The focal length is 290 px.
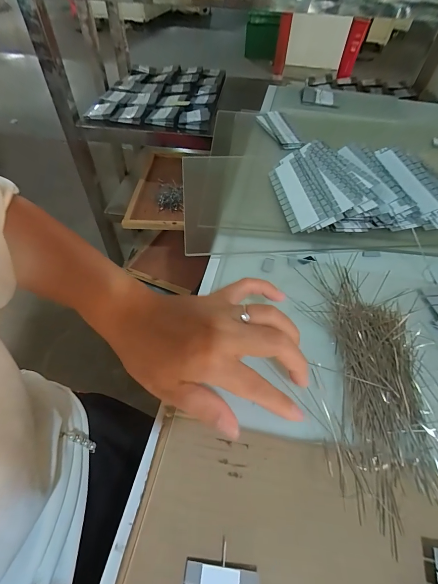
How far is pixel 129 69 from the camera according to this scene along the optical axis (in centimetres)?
98.9

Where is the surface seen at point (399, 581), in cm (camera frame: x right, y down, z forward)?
(9.9, 15.9, 15.8)

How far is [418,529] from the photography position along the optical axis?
0.174 metres

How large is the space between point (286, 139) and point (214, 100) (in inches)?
19.87

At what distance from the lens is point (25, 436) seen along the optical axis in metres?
0.227

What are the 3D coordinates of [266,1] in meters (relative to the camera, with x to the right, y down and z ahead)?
(0.113, -0.693, 0.687)

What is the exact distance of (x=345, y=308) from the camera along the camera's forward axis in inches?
10.67

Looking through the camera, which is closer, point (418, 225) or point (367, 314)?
point (367, 314)

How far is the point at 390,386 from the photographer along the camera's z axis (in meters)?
0.220

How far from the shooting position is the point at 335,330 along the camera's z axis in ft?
0.840

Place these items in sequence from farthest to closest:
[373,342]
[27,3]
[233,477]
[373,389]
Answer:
[27,3] > [373,342] > [373,389] > [233,477]

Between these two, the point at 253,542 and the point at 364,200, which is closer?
the point at 253,542

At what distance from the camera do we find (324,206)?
0.321 meters

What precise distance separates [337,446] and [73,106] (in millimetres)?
942

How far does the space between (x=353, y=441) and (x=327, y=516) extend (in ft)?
0.163

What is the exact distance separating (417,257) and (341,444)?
23.9 cm

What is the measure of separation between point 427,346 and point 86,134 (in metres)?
0.863

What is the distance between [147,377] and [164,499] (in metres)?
0.075

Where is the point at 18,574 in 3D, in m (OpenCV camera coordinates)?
(-0.156, 0.219, 0.223)

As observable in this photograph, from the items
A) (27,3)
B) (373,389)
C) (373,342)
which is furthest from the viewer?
(27,3)

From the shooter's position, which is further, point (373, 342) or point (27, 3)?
point (27, 3)

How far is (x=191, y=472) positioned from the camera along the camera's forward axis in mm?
189

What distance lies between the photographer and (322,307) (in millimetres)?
272
